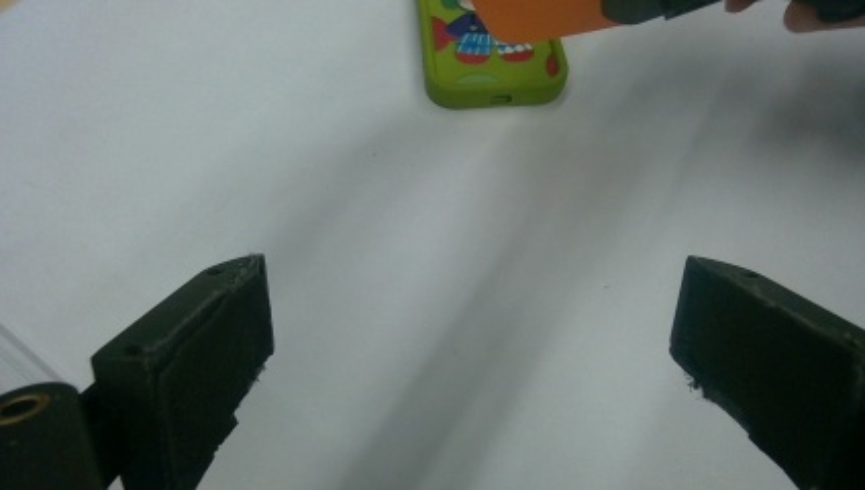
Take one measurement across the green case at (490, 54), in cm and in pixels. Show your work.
Real size ≈ 7.5 cm
Opposite edges: (423, 54), (564, 54)
Size in pixels = 564 − 423 = 141 px
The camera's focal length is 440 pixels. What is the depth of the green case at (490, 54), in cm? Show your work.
Depth = focal length × real size / size in pixels = 440 × 7.5 / 141 = 23.4 cm
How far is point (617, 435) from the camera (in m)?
0.172
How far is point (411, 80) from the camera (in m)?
0.241
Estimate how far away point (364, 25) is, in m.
0.257
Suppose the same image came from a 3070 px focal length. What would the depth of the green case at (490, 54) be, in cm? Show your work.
Depth = focal length × real size / size in pixels = 3070 × 7.5 / 141 = 163.3 cm
